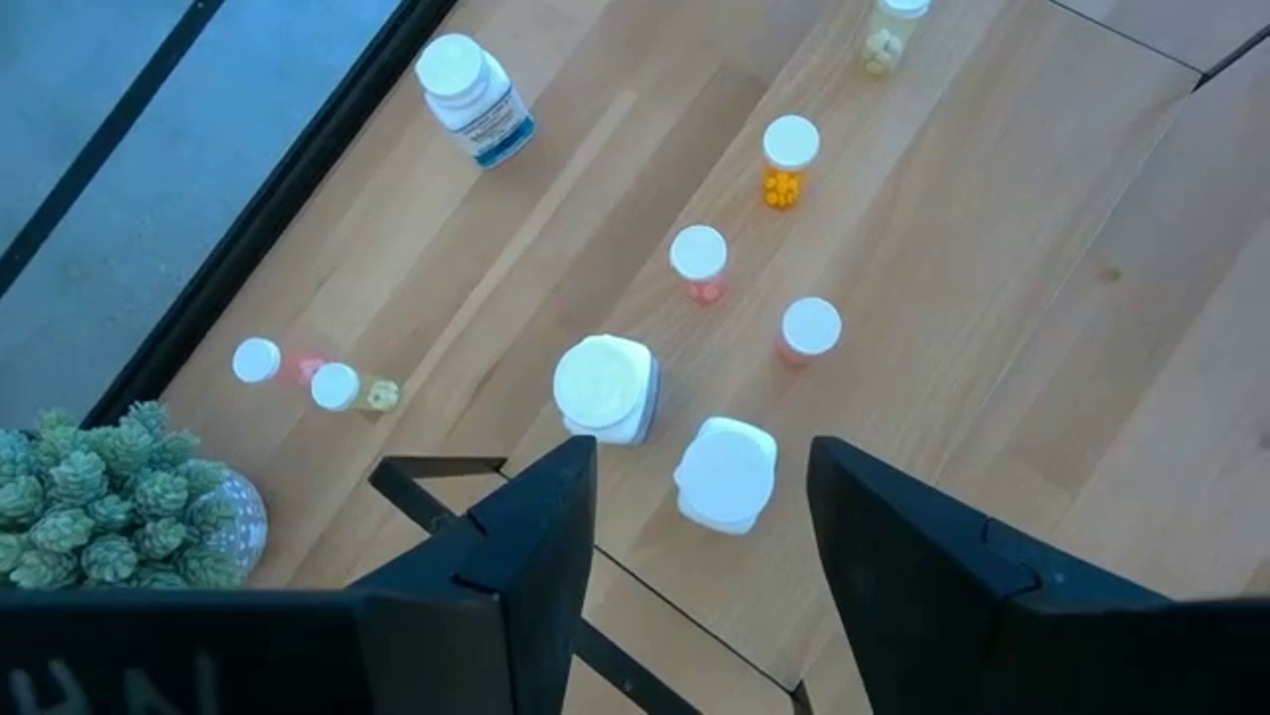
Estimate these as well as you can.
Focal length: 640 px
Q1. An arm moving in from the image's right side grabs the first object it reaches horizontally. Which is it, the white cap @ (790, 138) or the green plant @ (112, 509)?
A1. the white cap

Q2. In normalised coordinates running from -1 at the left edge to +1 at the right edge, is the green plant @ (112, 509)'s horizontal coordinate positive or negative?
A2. negative

